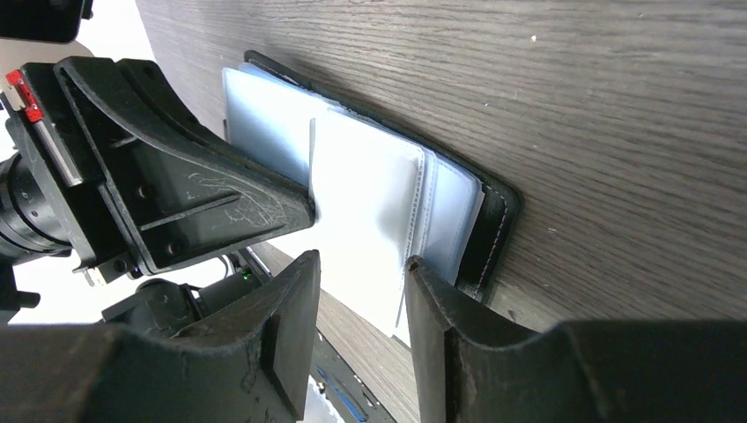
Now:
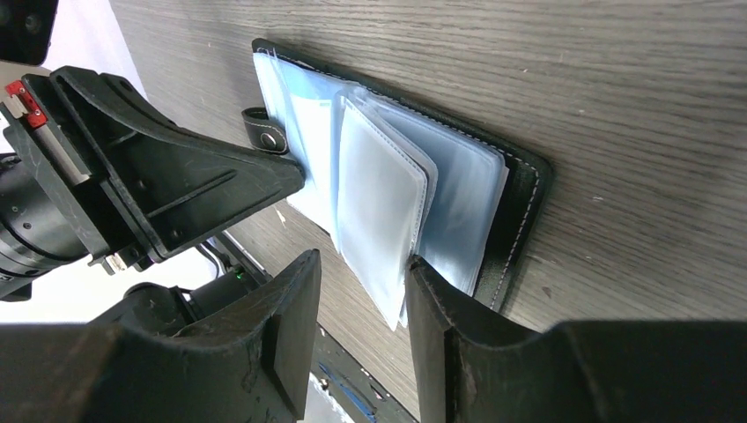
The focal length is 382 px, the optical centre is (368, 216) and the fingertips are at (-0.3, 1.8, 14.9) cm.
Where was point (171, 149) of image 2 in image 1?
[173, 159]
